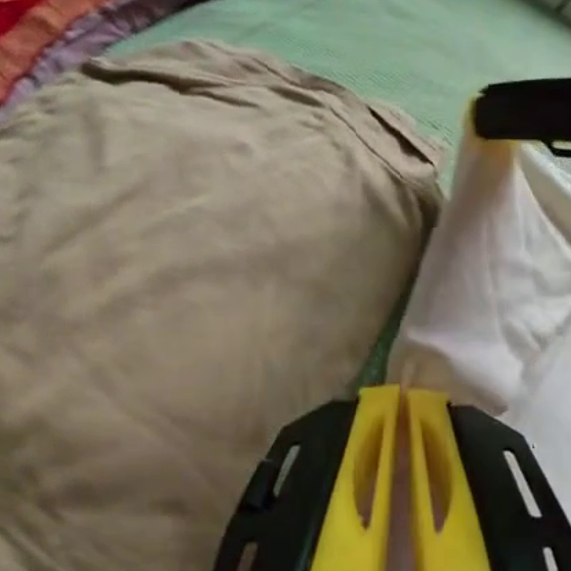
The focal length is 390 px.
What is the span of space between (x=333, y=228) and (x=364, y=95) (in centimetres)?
23.8

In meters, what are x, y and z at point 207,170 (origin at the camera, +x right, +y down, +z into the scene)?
(-0.051, -0.074, 0.255)

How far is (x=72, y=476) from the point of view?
169 mm

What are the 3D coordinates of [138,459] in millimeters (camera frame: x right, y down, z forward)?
(-75, 76, 172)

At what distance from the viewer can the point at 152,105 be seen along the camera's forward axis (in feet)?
0.94

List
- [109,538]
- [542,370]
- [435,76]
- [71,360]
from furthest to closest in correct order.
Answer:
1. [435,76]
2. [542,370]
3. [71,360]
4. [109,538]

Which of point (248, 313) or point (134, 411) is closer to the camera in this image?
point (134, 411)

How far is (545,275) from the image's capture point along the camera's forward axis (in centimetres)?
27.4

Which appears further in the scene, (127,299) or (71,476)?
(127,299)

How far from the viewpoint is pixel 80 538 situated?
159 mm

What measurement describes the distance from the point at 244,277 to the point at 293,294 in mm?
28

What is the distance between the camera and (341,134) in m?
0.28

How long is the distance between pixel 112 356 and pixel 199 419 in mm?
56

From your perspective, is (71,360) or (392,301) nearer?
(71,360)

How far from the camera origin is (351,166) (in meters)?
0.27

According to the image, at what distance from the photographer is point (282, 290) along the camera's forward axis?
22.1cm

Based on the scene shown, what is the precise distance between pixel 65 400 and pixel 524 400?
0.28 meters

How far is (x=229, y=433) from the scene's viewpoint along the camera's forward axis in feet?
0.60

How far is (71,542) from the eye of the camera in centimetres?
15.8

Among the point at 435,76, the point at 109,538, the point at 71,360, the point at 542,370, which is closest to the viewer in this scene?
the point at 109,538

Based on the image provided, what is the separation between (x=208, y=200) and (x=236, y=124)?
80mm

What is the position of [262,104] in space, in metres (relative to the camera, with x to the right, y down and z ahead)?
(-0.025, -0.145, 0.310)

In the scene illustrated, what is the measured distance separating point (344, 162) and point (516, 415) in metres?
0.21
